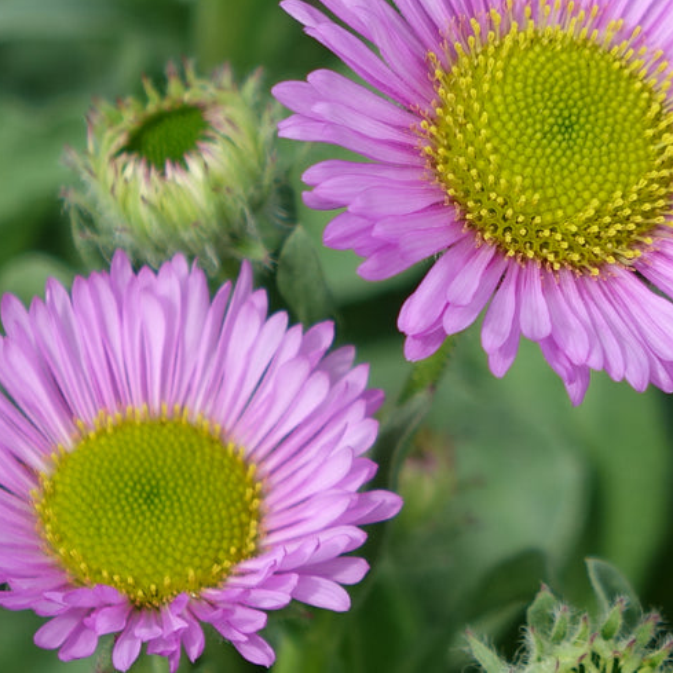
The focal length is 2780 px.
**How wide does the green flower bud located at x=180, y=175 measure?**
about 1.3 centimeters

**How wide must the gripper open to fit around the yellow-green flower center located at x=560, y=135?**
about 1.8 centimeters

